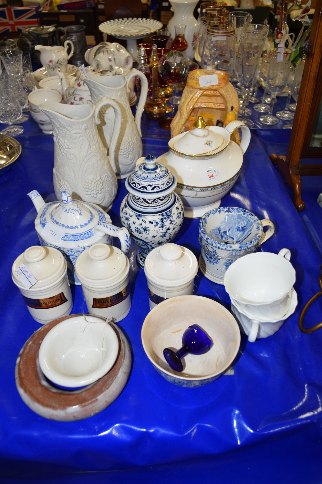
(1) Would you mind estimating how wide the cream spice jar @ [43, 283] is? Answer in a sentence.
Solution: To fit around the cream spice jar @ [43, 283], the fingers should spread 8.5 cm.
(2) the depth at the white ceramic bowl @ [173, 329]? Answer in a sentence.
Solution: The estimated depth of the white ceramic bowl @ [173, 329] from the camera is 79.1 cm.
(3) What size is the blue and white ginger jar @ [151, 206] along its longest edge? Answer in a sentence.
Solution: Measured along its longest side, the blue and white ginger jar @ [151, 206] is about 21.0 cm.
(4) Wider than 8 cm? I mean the blue and white ginger jar @ [151, 206].
Solution: yes
(5) which of the cream spice jar @ [43, 283] and the white embossed ceramic pitcher @ [83, 152] does the camera see from farther away
Answer in a sentence.
Solution: From the camera's viewpoint, the farther of the cream spice jar @ [43, 283] and the white embossed ceramic pitcher @ [83, 152] is the white embossed ceramic pitcher.
(6) Set the gripper width for the white ceramic bowl @ [173, 329]: how wide is it? Tell me briefly.
Solution: Width-wise, the white ceramic bowl @ [173, 329] comes in at 16.8 cm.
(7) what's the real distance the blue and white ginger jar @ [151, 206] to the white embossed ceramic pitcher @ [83, 152]
Answer in a sentence.
Solution: The 3D distance between the blue and white ginger jar @ [151, 206] and the white embossed ceramic pitcher @ [83, 152] comes to 19.2 cm.
